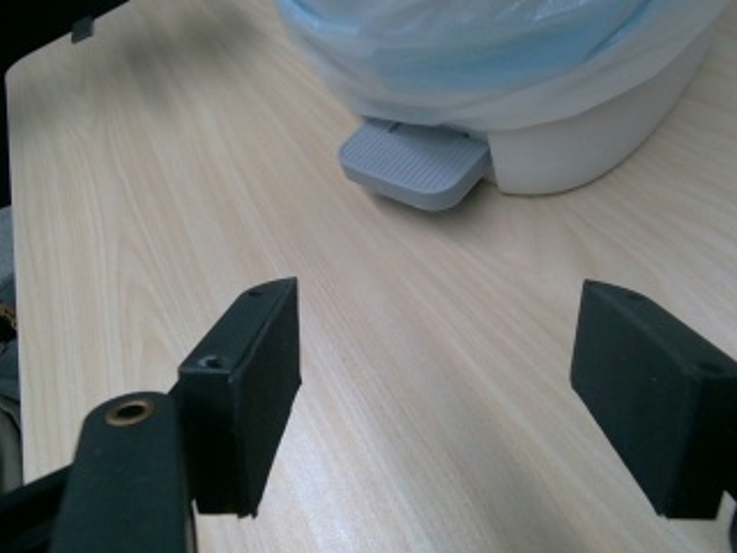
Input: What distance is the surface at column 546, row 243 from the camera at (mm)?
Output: 209 millimeters
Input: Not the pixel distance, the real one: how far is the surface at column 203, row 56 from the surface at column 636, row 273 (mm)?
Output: 360 millimeters
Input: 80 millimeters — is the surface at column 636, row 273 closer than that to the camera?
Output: no
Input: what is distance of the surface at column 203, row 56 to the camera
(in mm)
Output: 400 millimeters
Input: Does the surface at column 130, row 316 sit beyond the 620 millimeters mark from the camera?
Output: no
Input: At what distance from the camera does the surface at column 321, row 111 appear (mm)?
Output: 310 millimeters
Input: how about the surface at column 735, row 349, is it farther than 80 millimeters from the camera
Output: yes
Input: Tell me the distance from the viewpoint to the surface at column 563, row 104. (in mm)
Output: 170 millimeters
